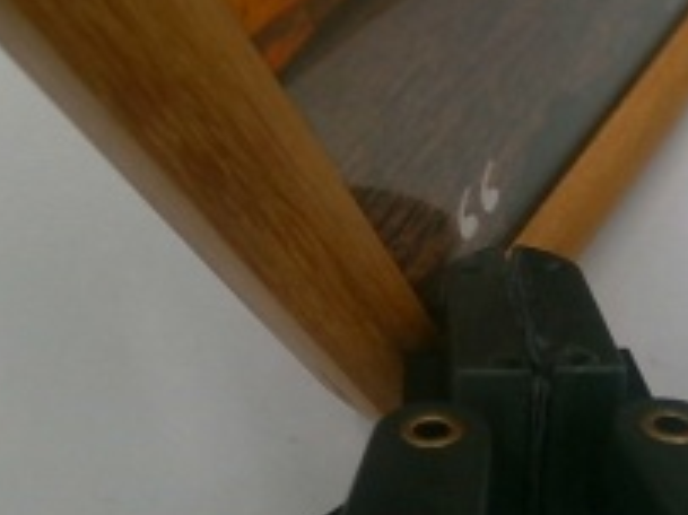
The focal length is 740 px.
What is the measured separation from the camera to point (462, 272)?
9.5 cm

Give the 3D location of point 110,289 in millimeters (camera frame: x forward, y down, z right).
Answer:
(136, 6, -40)

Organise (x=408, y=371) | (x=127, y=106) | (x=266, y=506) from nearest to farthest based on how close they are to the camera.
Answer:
1. (x=127, y=106)
2. (x=408, y=371)
3. (x=266, y=506)

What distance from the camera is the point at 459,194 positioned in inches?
4.62

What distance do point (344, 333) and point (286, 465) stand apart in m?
0.05

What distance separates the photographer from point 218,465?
12.2 cm

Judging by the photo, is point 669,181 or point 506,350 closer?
point 506,350

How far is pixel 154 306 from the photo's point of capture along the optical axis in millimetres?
134

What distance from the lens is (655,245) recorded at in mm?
129

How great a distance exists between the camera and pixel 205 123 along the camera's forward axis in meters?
0.06

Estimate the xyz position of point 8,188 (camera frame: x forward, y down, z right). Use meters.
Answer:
(0.147, -0.013, -0.062)

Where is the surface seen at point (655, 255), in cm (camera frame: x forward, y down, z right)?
(12.8, 0.0, 5.7)

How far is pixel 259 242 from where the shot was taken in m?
0.07

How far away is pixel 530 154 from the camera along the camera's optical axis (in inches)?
4.89

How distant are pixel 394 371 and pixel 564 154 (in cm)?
5.8

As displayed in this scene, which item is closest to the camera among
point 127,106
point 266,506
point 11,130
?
point 127,106

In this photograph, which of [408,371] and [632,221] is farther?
[632,221]

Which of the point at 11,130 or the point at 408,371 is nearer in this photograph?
the point at 408,371

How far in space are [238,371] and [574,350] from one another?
0.07m

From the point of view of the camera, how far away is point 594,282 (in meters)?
0.12

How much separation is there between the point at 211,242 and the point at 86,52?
21 millimetres

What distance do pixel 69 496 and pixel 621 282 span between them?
98mm
